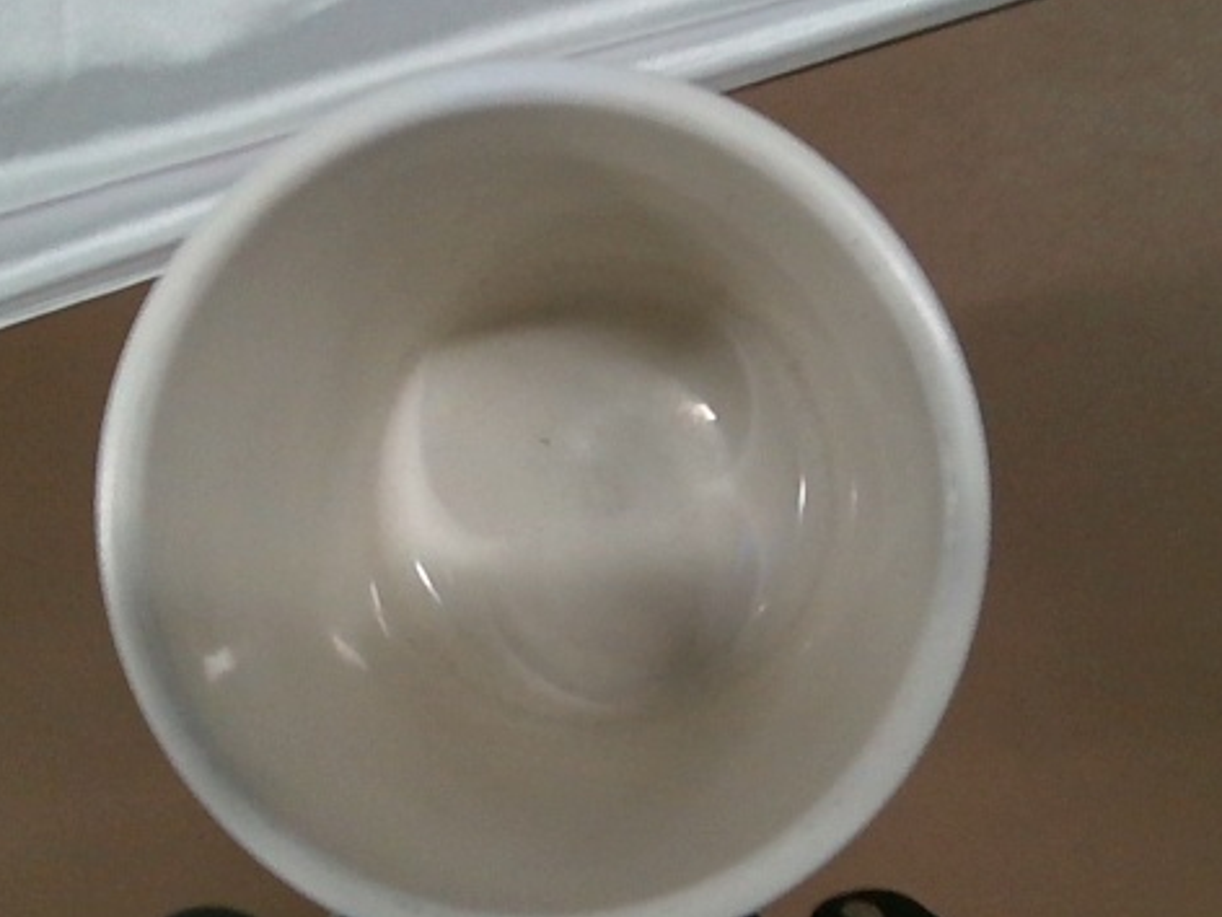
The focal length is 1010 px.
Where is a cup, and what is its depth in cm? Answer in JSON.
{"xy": [544, 452], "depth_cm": 18.5}
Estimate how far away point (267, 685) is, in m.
0.126
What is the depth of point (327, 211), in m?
0.116
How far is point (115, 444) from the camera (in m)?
0.107
